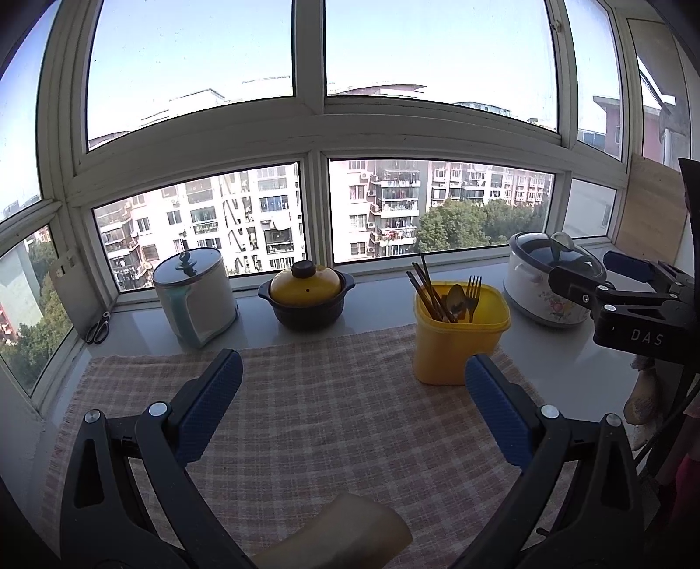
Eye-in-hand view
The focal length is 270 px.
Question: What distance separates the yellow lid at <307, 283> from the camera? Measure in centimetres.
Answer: 51.4

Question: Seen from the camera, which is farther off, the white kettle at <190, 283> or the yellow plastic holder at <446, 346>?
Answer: white kettle

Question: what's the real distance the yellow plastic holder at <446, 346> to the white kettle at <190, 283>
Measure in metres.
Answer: 0.443

